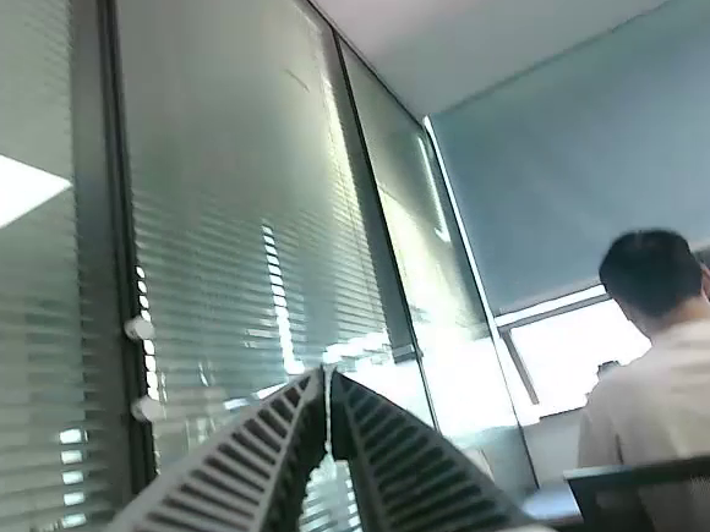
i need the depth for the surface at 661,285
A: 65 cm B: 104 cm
B
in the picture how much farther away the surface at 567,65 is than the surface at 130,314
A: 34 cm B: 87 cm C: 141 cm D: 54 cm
C
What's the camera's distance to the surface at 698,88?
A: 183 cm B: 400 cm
A
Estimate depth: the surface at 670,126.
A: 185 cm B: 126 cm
A
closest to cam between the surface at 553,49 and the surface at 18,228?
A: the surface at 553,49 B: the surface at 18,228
B
